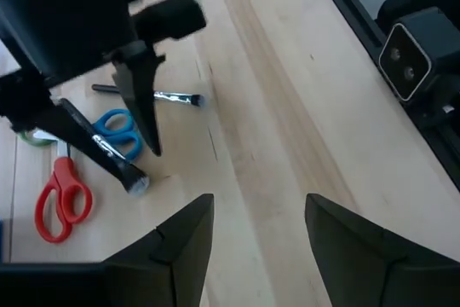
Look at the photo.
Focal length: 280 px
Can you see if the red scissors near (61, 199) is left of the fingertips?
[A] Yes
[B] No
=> A
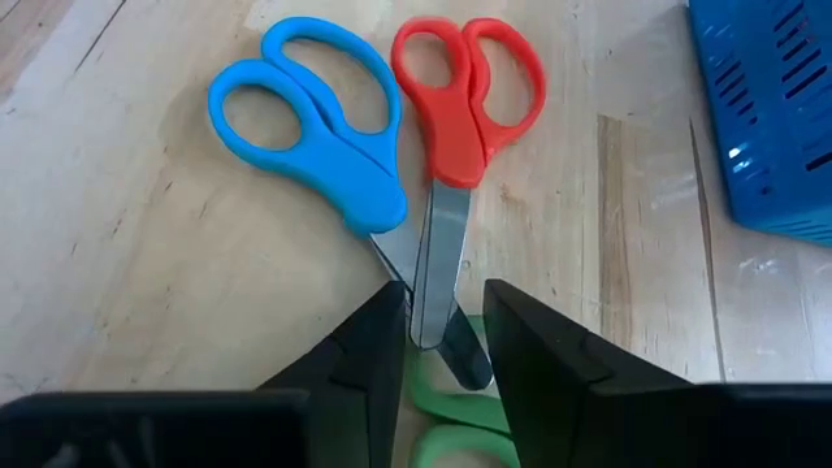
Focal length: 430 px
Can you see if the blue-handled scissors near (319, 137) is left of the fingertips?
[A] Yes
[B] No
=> A
